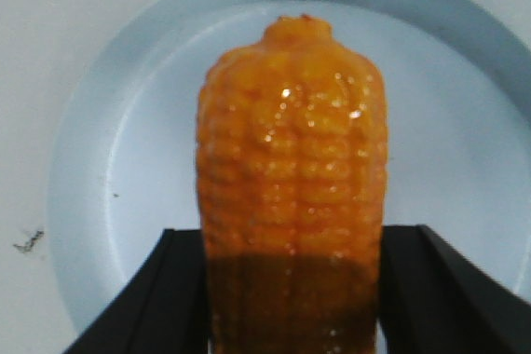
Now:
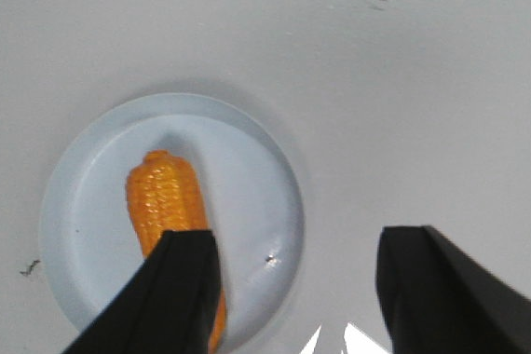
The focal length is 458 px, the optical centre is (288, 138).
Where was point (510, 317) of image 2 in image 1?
on the gripper
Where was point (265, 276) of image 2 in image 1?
hidden
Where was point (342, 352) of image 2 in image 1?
out of view
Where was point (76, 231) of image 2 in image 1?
[114, 195]
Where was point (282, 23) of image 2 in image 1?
out of view
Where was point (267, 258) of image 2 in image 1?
hidden
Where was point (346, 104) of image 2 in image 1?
out of view
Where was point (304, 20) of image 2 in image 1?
out of view
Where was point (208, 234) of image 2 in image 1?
on the gripper
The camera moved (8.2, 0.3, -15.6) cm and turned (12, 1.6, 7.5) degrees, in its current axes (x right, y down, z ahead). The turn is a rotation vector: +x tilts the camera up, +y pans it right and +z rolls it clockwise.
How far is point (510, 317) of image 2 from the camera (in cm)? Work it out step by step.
Same point in image 1: it moves with the camera, so can't triangulate
Depth by eye ≈ 7.4 cm
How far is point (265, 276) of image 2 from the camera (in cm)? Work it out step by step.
Same point in image 1: hidden, so can't triangulate
Depth by eye ≈ 31.3 cm
